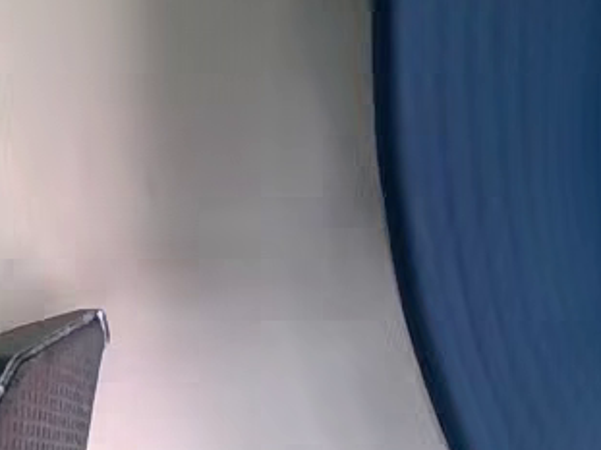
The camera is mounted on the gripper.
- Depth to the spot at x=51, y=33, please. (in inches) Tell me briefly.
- It's 4.4 inches away.
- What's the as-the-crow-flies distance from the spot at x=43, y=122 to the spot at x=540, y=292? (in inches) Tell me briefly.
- Around 3.1 inches, point to point.
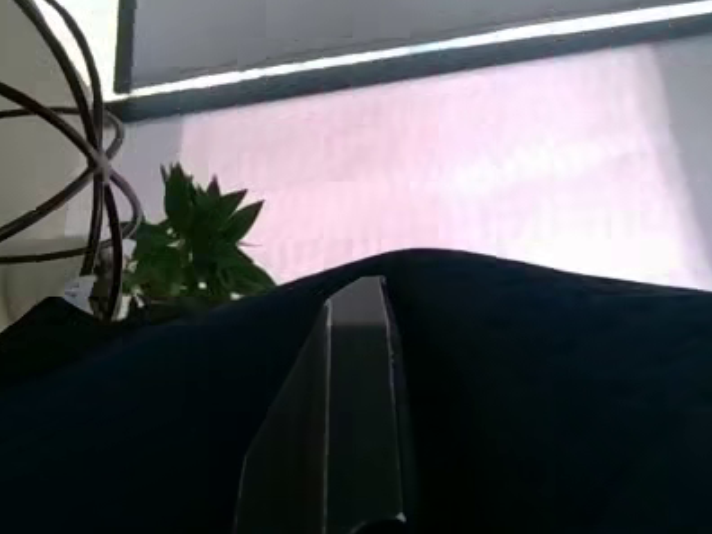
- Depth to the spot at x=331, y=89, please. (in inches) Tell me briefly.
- It's 44.4 inches away.
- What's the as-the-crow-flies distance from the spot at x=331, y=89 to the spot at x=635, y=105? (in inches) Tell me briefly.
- Around 17.9 inches, point to point.
